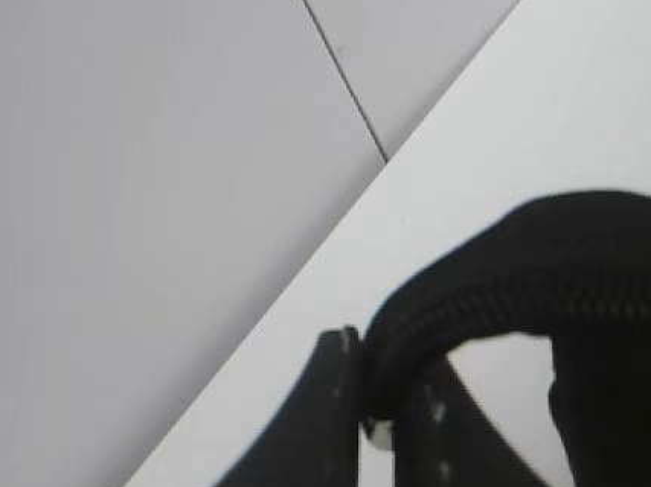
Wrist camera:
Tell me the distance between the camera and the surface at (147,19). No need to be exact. As far as I can tell, the surface at (147,19) is 46 centimetres from the camera.
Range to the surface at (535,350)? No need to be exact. The range from the camera to the surface at (535,350) is 39 centimetres.
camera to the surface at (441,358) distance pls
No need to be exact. The surface at (441,358) appears at a camera distance of 11 centimetres.
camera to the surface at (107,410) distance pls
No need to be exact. The surface at (107,410) is at a depth of 48 centimetres.
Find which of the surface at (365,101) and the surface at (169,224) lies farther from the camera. Looking at the surface at (365,101) and the surface at (169,224), the one further back is the surface at (365,101).
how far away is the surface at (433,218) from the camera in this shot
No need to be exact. The range from the camera to the surface at (433,218) is 53 centimetres.
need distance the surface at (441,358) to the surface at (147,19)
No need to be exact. The actual distance between the surface at (441,358) and the surface at (147,19) is close to 41 centimetres.
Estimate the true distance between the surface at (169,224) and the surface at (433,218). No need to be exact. The direct distance between the surface at (169,224) and the surface at (433,218) works out to 18 centimetres.
